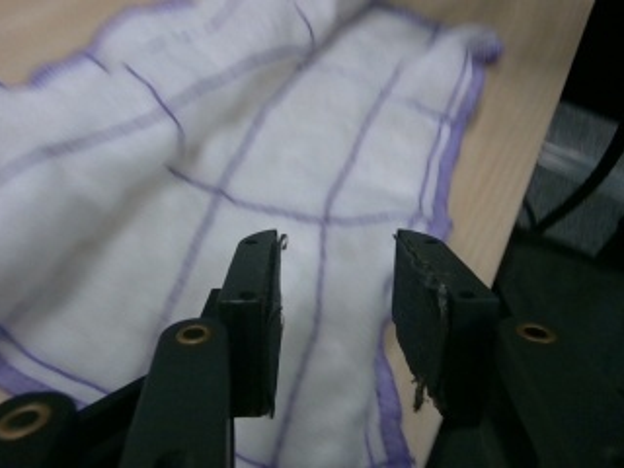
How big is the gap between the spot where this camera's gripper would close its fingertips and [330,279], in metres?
0.034

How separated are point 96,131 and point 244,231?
0.252ft

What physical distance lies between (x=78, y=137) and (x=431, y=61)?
174 millimetres

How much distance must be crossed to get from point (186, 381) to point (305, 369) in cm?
7.5

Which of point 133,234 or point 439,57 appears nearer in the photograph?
point 133,234

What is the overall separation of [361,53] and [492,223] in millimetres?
112

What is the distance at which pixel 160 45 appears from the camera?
0.669 feet

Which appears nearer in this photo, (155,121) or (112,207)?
(112,207)

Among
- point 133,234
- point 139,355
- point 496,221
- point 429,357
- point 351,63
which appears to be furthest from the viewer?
point 351,63

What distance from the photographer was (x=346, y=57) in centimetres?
21.6

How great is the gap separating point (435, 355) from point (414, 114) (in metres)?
0.148

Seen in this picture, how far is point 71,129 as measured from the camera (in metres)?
0.168

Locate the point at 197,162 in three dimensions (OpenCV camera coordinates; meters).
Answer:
(-0.045, -0.028, 0.167)

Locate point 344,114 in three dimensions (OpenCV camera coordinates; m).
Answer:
(0.015, -0.055, 0.193)

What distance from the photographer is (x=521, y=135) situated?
0.201m

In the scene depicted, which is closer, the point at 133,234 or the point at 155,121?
the point at 133,234

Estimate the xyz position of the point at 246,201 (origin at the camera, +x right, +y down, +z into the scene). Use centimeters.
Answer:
(-2.5, -1.2, 16.0)

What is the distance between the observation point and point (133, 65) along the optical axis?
0.194 m

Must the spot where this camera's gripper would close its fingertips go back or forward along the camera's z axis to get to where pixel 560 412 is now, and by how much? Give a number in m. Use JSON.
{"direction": "back", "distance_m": 0.061}

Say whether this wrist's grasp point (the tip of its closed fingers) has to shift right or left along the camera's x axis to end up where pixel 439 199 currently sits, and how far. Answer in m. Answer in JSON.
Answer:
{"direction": "right", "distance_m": 0.044}

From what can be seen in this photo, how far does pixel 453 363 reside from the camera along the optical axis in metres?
0.074

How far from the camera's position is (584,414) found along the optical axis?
53 mm

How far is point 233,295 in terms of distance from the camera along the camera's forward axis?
74 millimetres

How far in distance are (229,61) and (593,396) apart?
19.7 centimetres

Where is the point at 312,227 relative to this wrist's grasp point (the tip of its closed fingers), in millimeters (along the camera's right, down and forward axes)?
(-7, -10, 44)

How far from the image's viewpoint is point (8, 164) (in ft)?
0.509

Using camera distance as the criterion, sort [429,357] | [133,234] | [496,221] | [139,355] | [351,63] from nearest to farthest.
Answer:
[429,357] → [139,355] → [133,234] → [496,221] → [351,63]
